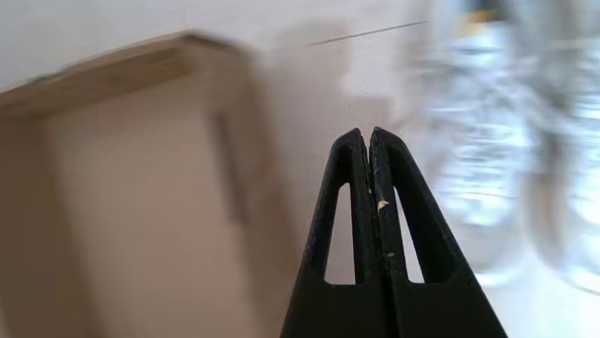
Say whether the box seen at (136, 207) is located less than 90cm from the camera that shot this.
Yes.
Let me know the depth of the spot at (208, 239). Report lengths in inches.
22.1in.
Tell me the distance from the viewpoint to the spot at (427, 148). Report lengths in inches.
16.9in.
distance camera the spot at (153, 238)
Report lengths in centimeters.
58.6cm.
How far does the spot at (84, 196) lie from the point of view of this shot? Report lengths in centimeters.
60.5cm.
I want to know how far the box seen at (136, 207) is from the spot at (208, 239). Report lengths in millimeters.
104mm.
